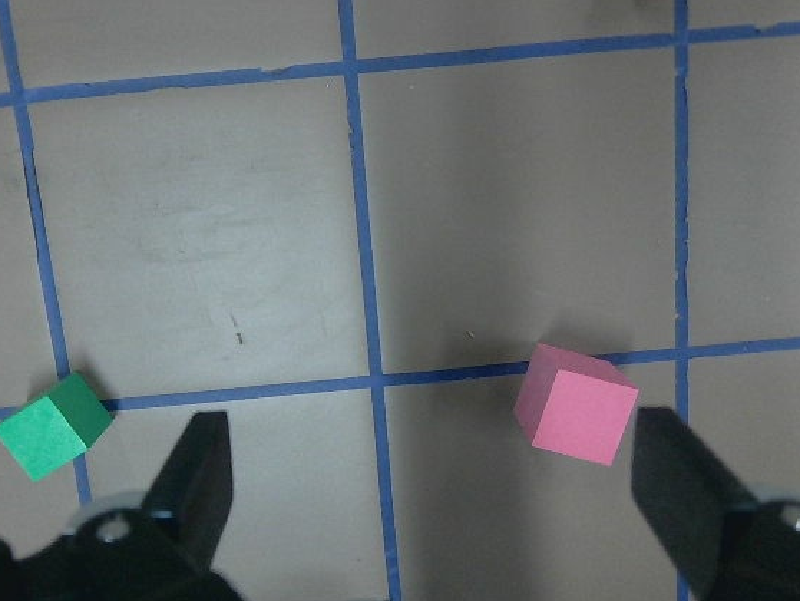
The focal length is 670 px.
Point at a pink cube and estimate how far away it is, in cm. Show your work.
Pixel: (577, 403)
Edge pixels: (559, 452), (591, 357)
Size in the image = sqrt((591 - 559)^2 + (452 - 357)^2) = 100 px
True size ≈ 7.5 cm
Distance = focal length * true size / size in the image = 670 * 7.5 / 100 = 50.2 cm
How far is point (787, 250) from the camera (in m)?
0.502
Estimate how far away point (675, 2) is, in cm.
47.7
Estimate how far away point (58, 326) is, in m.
0.511
